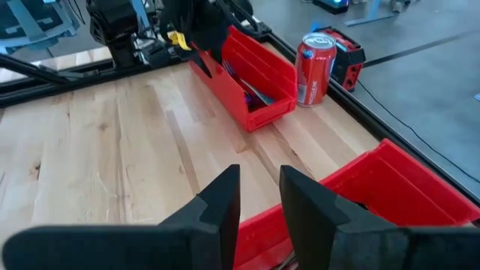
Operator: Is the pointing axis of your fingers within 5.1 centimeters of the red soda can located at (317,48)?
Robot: no
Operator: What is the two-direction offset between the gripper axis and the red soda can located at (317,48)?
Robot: Go 11.6 centimeters right and 4.7 centimeters up.
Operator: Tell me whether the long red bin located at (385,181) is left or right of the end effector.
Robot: Right for the long red bin located at (385,181).
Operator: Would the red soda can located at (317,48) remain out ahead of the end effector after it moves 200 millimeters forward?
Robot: yes
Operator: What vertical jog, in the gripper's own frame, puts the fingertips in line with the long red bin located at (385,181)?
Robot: The gripper should go 10.0 centimeters down.
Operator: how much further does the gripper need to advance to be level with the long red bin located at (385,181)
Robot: Close to 15.6 centimeters.
